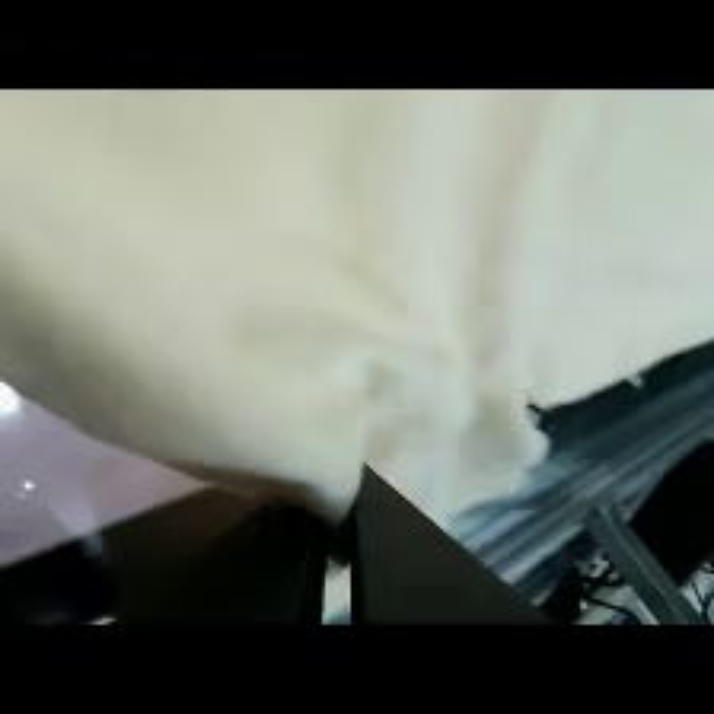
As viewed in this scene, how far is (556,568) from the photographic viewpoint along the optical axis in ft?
2.125

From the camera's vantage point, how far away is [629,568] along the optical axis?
54.3 cm

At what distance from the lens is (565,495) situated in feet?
1.660

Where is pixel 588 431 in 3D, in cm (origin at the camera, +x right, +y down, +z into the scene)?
(15.0, 3.7, 44.9)

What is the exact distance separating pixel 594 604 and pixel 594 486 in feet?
0.757

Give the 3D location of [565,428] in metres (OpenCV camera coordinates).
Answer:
(0.127, 0.033, 0.417)

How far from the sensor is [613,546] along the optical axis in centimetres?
54.8

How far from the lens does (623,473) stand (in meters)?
0.585

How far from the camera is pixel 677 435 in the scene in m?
0.638

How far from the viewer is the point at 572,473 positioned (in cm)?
48.1

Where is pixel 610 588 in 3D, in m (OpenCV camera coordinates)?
(0.261, 0.207, 0.720)

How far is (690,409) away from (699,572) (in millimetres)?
161

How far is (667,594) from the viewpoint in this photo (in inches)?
20.96

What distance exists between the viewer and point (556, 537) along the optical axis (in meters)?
0.558
